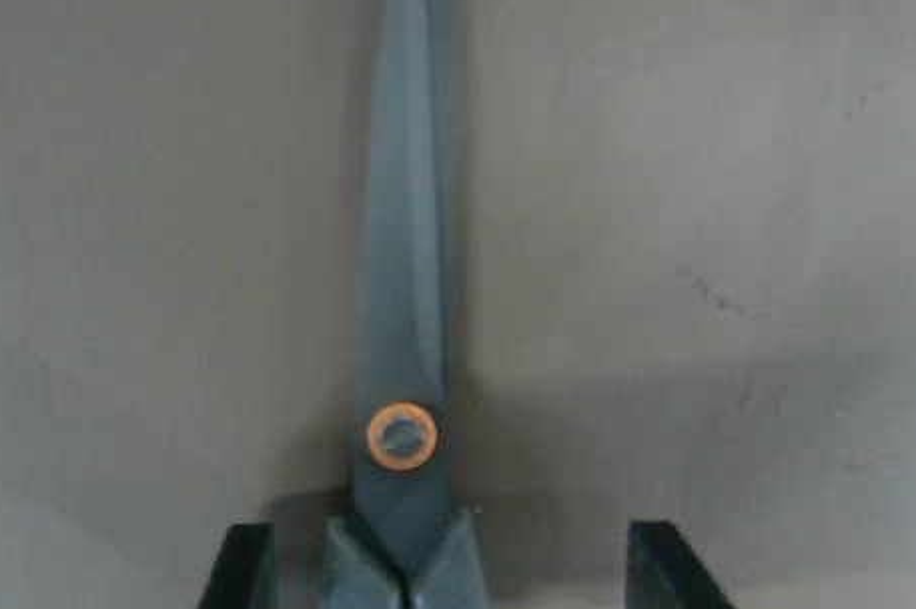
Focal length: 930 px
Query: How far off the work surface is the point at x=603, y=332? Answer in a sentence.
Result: Its height is 0 mm.
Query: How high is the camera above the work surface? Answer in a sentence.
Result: The camera is at 148 mm.
